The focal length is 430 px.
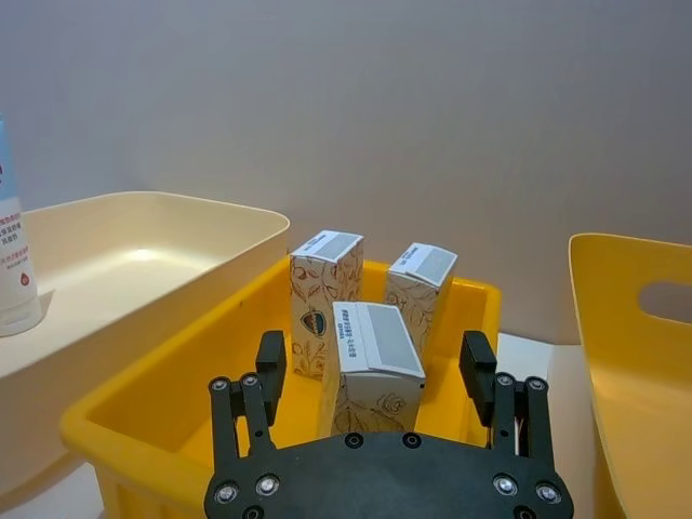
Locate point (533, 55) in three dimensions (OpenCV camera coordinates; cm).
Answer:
(14.5, -15.9, 32.8)

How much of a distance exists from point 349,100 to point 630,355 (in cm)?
32.5

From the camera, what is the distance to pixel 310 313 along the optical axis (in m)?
0.300

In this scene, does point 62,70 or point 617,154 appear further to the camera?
point 62,70

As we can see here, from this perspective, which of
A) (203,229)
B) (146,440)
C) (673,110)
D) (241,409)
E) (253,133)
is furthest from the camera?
(203,229)

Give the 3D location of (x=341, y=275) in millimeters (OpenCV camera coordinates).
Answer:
(-5, 11, 291)

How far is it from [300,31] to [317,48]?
0.023 metres

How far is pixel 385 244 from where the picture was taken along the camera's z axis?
1.419 ft

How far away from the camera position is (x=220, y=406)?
0.461 feet

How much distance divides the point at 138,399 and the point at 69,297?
0.908 ft

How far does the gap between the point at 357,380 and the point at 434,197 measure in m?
0.264

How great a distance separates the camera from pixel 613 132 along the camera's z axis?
325 mm

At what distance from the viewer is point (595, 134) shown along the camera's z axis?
1.083ft

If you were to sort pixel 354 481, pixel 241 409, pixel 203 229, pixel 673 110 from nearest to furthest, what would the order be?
1. pixel 354 481
2. pixel 241 409
3. pixel 673 110
4. pixel 203 229

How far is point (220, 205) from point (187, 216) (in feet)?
0.174

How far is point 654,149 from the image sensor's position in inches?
12.53

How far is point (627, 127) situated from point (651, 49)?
5.3cm

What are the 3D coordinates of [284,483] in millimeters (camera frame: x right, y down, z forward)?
(-16, 58, 108)

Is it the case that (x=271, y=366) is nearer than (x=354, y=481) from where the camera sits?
No

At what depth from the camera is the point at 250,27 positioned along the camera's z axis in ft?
1.349

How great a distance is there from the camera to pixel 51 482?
9.11 inches

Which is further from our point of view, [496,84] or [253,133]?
[253,133]

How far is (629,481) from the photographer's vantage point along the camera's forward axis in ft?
0.854
